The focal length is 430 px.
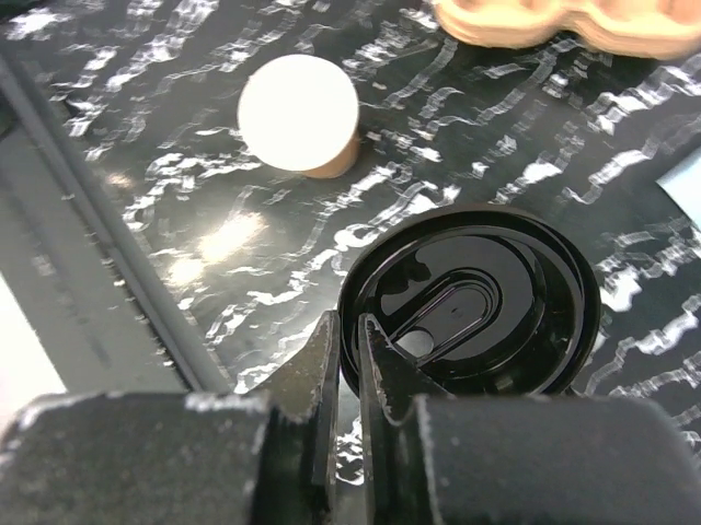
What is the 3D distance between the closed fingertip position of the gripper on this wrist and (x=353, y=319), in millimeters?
2

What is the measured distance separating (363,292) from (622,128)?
35.2 cm

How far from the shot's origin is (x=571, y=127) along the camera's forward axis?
38.3 centimetres

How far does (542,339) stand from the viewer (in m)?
0.169

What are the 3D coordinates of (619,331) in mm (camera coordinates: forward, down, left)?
(371, 57, -231)

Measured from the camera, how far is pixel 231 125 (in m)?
0.436

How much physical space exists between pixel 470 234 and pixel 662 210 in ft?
1.053

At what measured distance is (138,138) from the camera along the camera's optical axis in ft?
1.488

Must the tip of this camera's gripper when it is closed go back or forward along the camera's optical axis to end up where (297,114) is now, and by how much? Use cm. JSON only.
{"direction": "forward", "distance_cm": 17.7}

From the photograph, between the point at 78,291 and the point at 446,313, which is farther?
the point at 78,291

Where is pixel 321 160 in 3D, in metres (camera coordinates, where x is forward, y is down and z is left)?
(0.325, -0.081, 0.025)

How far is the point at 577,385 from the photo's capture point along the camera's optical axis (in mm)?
376

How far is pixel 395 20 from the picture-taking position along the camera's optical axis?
16.20 inches

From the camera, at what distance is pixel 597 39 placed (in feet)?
1.086

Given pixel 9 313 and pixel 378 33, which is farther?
pixel 9 313

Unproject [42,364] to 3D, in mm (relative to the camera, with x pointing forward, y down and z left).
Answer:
(461, 106, 340)

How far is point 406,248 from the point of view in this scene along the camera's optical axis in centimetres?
14.4

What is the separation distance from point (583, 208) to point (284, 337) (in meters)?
0.301

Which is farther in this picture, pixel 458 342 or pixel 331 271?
pixel 331 271

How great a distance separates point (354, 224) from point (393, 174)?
0.061m

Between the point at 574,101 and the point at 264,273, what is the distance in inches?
13.00

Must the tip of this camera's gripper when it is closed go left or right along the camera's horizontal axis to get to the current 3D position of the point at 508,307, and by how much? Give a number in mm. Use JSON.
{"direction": "right", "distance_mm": 62}

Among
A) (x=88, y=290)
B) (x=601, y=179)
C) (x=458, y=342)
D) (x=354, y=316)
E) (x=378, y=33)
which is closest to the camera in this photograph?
(x=354, y=316)

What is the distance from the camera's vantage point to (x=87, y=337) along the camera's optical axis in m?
0.453

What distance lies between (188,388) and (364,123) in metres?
0.320

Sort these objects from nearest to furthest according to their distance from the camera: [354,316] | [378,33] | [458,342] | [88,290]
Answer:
[354,316] → [458,342] → [378,33] → [88,290]

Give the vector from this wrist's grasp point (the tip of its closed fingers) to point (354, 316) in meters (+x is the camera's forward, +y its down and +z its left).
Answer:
(0.001, -0.002, -0.002)
